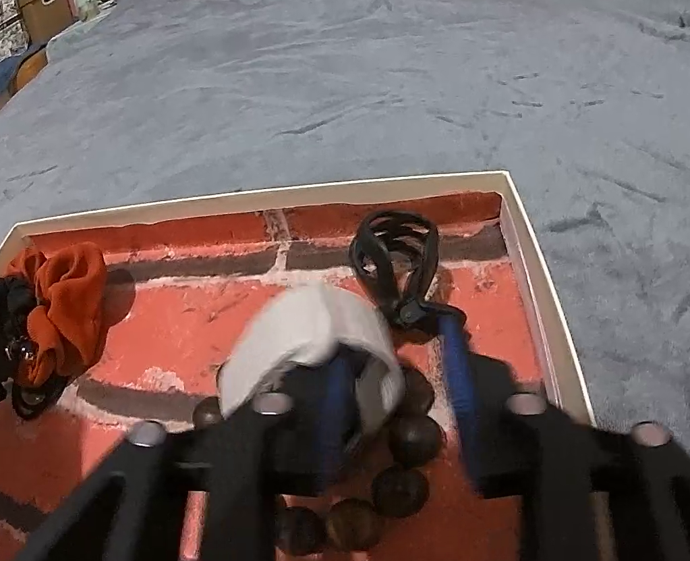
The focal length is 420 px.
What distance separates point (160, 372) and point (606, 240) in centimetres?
23.8

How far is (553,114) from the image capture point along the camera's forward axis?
0.269 meters

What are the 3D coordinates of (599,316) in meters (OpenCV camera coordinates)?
(0.116, 0.020, 0.167)

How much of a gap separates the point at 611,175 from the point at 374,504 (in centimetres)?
23.2

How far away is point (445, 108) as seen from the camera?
290 mm

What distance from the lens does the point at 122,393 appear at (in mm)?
179

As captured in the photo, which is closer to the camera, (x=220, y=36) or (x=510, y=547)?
(x=510, y=547)

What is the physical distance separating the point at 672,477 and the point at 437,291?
0.144 m

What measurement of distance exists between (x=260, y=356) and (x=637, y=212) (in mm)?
220

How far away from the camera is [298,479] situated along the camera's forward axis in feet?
0.220

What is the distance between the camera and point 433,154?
0.837 ft

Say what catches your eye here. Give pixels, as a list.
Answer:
- white band [320,326]

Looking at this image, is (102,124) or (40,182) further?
(102,124)

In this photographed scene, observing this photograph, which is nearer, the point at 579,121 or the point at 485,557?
the point at 485,557

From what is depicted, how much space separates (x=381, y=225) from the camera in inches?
6.37

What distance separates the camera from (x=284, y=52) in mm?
408

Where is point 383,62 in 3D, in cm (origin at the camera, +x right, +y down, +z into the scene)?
(3.3, -20.5, 35.6)

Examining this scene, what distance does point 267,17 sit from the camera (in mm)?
513
